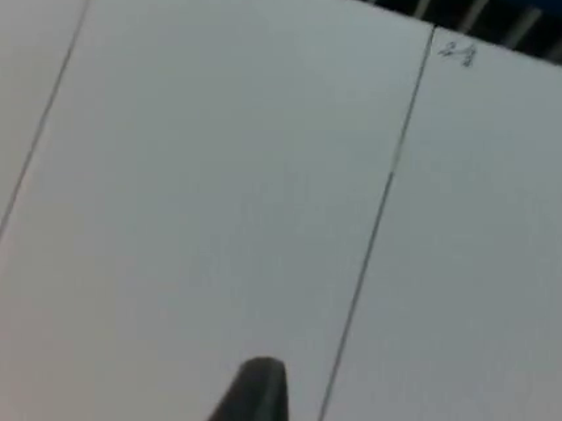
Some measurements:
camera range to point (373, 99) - 74.0 cm
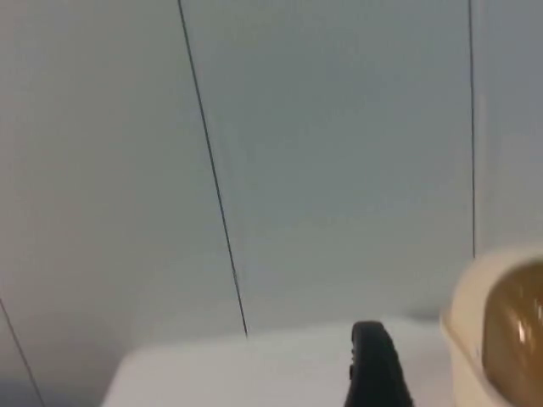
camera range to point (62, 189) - 72.0 cm
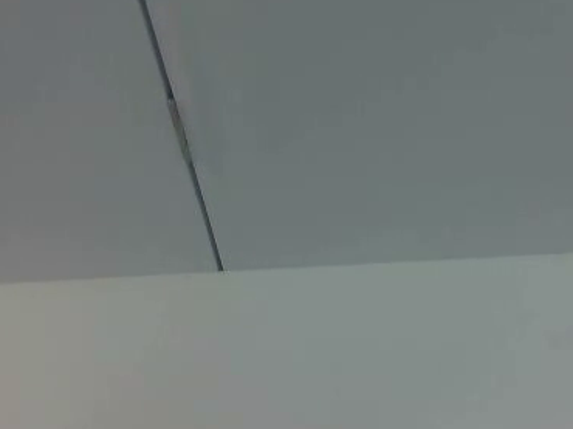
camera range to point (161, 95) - 54.5 cm
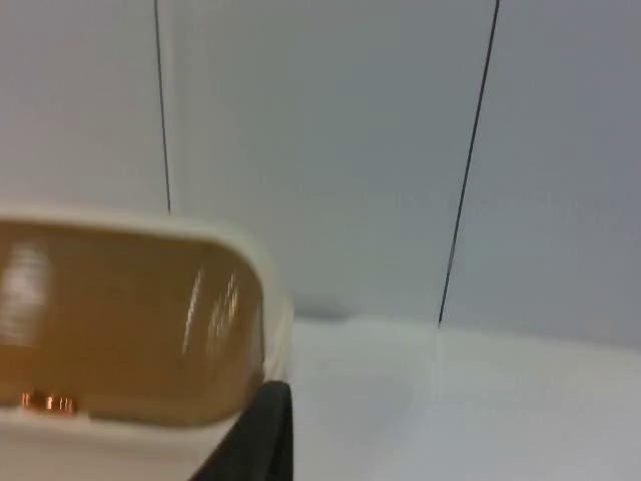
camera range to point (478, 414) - 52.4 cm
